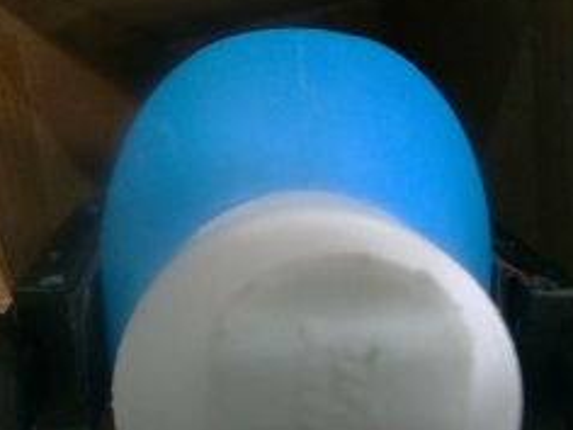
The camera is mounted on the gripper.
Which is the more faraway one, pixel (491, 363) or pixel (564, 54)?
Answer:
pixel (564, 54)
Say the depth of pixel (566, 338). Answer in cm.
Answer:
~7.5 cm
Work out how far pixel (554, 363) is from the camera's viewpoint. Answer in cm.
Answer:
~7.5 cm
